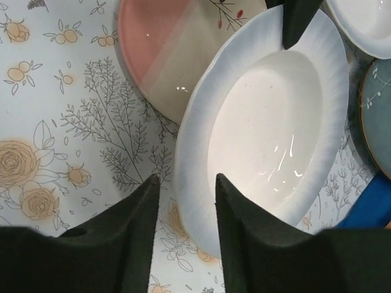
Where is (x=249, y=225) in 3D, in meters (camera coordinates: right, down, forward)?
(0.015, 0.022, 0.082)

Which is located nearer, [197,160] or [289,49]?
[197,160]

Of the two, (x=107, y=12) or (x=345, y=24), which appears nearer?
(x=107, y=12)

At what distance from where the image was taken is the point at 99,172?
26.6 cm

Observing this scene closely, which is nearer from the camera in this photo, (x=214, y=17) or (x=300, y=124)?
(x=300, y=124)

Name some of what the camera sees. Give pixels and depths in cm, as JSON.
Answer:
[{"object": "white deep plate", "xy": [269, 122], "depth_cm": 24.6}]

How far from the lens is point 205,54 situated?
12.47 inches

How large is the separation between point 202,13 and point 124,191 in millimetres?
213

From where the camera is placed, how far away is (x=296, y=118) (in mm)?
263

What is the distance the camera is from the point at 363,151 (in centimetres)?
42.2

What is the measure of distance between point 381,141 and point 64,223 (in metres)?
0.436

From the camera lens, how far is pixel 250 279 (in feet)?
0.215

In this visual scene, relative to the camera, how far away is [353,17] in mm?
420

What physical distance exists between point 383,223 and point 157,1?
1.304 ft

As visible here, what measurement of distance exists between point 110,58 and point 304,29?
0.591ft

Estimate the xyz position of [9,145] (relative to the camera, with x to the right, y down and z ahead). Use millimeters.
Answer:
(-158, -1, 237)

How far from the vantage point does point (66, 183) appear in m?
0.253

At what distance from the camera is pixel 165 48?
297 mm
